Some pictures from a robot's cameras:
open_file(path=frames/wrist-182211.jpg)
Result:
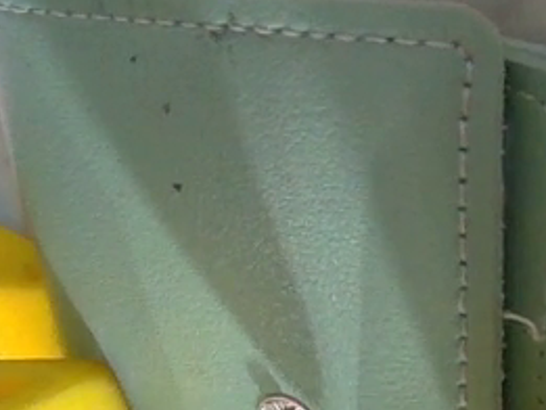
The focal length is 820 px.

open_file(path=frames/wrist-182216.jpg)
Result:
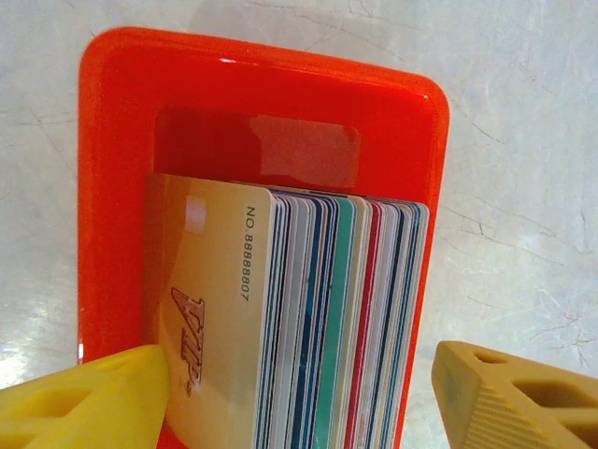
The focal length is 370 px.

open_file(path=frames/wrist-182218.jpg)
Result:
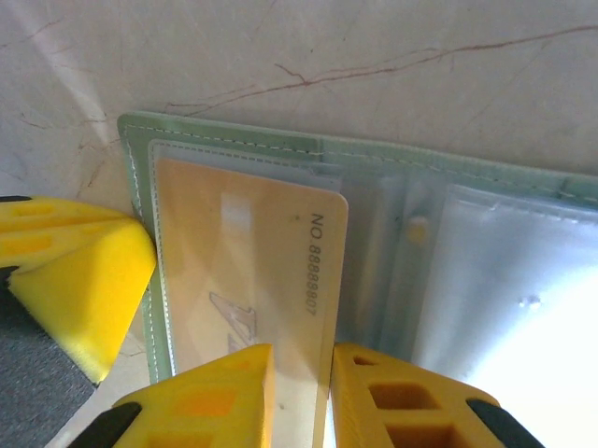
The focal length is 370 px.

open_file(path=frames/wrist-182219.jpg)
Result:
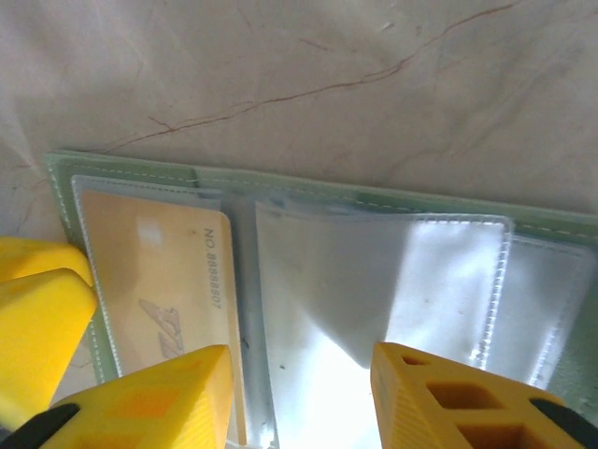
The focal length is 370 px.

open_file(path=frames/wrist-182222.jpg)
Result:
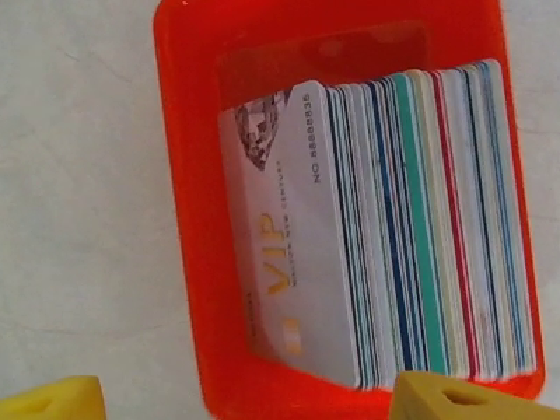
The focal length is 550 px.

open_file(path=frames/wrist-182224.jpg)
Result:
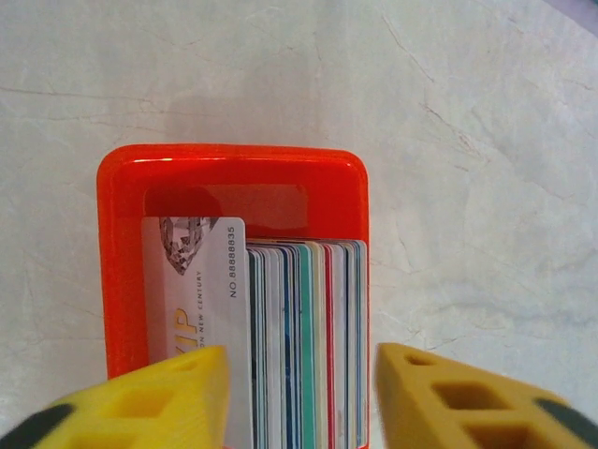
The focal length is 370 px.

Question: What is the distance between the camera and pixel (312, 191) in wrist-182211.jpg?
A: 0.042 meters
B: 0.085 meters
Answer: B

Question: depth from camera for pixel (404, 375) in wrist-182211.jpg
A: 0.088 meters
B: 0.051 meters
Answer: A

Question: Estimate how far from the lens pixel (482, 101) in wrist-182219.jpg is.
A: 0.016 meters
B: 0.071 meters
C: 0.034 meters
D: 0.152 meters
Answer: B

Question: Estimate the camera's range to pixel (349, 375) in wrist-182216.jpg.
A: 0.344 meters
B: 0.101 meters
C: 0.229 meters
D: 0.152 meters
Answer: B

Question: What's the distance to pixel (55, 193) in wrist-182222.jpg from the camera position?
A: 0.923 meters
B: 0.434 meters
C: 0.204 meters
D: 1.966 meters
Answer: C

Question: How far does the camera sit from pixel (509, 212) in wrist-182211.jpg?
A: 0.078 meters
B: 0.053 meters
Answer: A

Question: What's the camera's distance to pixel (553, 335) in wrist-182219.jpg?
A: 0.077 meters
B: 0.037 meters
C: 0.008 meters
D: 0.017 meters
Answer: A

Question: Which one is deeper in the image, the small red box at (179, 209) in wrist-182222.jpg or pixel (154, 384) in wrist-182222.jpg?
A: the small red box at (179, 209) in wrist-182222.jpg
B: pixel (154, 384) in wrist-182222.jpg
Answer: B

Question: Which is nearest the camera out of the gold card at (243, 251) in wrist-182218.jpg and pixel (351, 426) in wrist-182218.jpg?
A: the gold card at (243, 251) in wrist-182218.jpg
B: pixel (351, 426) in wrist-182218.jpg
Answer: B

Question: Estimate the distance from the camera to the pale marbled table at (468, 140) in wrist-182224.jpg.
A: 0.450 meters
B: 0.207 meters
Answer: B

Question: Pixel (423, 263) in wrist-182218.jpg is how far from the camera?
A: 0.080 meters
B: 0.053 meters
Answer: A

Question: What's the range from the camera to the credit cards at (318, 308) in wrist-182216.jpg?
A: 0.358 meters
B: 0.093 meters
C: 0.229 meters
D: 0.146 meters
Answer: B

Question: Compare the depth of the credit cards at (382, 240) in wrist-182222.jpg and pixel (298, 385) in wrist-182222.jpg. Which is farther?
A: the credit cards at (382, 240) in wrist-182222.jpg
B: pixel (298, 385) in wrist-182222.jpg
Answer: B

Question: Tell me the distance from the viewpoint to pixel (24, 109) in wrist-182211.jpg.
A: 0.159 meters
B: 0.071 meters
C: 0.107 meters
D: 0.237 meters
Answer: C

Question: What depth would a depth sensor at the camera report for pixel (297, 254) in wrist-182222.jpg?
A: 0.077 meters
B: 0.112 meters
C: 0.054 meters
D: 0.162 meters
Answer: D

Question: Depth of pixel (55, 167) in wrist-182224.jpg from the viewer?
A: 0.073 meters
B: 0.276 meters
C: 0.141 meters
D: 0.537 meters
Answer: C

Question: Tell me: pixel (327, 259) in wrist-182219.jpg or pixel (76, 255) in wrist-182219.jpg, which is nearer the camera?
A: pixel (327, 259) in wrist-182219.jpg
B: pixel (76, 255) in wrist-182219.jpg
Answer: A

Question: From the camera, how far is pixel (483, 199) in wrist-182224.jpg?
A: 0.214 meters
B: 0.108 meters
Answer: A

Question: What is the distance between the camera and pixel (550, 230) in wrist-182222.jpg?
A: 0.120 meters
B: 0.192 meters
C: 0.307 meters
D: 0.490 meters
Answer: B

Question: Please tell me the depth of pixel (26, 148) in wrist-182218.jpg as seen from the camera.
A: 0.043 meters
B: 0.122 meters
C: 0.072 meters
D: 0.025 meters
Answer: B

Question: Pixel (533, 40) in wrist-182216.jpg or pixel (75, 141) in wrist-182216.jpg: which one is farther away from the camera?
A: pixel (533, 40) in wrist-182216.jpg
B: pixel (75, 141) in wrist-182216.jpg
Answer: A

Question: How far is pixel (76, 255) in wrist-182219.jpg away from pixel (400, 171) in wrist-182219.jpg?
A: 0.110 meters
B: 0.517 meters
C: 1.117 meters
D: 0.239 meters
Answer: A

